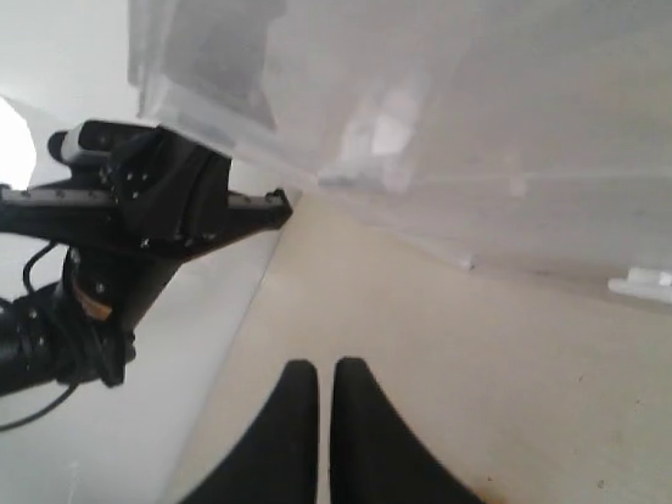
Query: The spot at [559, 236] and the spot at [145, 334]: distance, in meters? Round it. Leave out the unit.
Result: 0.66
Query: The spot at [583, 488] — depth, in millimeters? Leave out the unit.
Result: 253
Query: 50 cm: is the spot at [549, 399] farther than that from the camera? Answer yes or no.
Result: no
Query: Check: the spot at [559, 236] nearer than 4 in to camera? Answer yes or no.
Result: no
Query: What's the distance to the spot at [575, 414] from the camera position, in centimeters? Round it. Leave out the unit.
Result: 27
